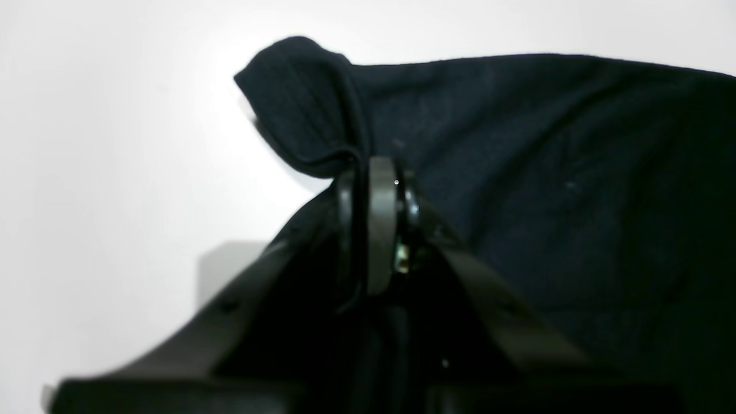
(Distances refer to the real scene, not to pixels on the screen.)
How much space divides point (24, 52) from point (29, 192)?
5.9 cm

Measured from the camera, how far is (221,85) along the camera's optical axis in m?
0.128

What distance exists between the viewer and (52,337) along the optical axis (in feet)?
0.345

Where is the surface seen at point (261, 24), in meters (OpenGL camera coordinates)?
(-0.048, 0.080, -0.134)

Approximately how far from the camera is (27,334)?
0.342 ft

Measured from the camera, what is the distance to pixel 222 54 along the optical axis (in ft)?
0.427

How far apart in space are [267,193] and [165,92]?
5.8cm

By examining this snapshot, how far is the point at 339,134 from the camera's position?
12.1 cm

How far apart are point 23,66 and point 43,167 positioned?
4.4 centimetres

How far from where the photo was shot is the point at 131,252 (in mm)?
113

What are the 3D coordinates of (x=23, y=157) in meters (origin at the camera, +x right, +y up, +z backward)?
(-0.131, 0.020, -0.114)

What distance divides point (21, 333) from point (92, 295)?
1.01 inches

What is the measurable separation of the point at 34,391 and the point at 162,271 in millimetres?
55

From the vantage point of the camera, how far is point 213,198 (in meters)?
0.120

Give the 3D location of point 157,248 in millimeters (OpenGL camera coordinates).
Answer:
(-80, -14, -114)

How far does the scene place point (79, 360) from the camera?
4.15 inches

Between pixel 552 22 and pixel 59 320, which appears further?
pixel 552 22

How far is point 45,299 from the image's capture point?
107 mm

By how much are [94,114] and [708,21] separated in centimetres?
29.3
